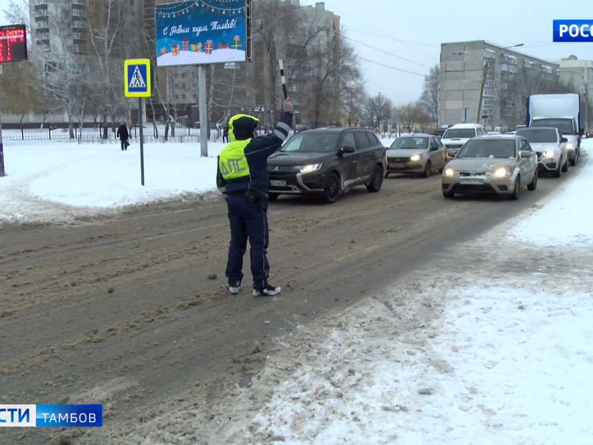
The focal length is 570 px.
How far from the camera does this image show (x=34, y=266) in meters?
7.43

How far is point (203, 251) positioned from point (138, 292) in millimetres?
2115

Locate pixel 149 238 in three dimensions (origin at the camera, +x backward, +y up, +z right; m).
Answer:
(-9.34, -0.26, -2.41)

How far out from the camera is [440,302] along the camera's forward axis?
577 cm

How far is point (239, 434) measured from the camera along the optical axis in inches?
133

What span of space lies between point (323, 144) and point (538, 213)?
5233 millimetres

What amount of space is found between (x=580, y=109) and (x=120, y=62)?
3276 centimetres

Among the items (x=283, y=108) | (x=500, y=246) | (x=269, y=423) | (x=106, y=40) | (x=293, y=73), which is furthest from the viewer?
(x=293, y=73)

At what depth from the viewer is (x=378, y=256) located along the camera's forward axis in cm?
796

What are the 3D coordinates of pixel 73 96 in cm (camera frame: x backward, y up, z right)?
(-4856, 1065, -1885)

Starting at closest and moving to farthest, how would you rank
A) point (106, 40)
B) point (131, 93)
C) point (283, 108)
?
point (283, 108)
point (131, 93)
point (106, 40)

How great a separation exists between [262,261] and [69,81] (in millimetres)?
44492

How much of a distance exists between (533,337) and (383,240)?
4.55 metres

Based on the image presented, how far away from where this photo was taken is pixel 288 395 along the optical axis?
383 cm

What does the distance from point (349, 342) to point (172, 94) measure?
5168cm

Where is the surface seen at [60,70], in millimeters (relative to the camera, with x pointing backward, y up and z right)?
(-46220, 12225, -19031)

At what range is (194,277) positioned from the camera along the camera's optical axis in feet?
22.6

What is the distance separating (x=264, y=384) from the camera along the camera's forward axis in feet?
13.2

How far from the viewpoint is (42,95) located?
51329mm

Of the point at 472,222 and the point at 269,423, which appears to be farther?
the point at 472,222

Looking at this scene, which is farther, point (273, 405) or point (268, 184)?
point (268, 184)

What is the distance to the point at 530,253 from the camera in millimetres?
7995

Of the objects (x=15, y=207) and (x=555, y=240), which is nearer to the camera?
(x=555, y=240)
